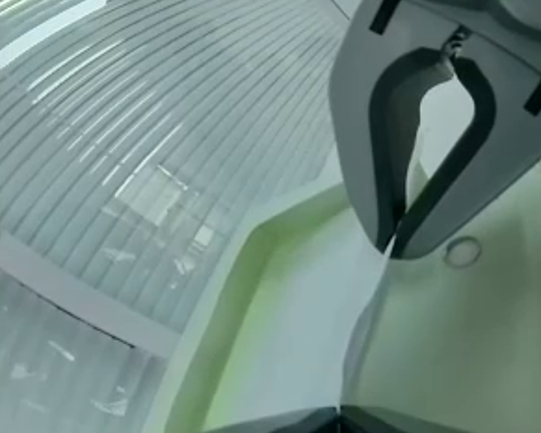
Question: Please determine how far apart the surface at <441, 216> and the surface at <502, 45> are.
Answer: 0.074 metres

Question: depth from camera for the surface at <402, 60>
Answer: 0.102 metres

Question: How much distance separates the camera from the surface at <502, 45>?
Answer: 0.074 metres

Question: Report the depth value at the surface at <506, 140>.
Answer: 0.085 metres

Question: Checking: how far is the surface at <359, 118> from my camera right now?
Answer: 0.119 metres

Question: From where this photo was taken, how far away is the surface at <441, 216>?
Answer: 0.110 metres

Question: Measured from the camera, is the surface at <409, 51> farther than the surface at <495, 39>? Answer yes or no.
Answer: yes

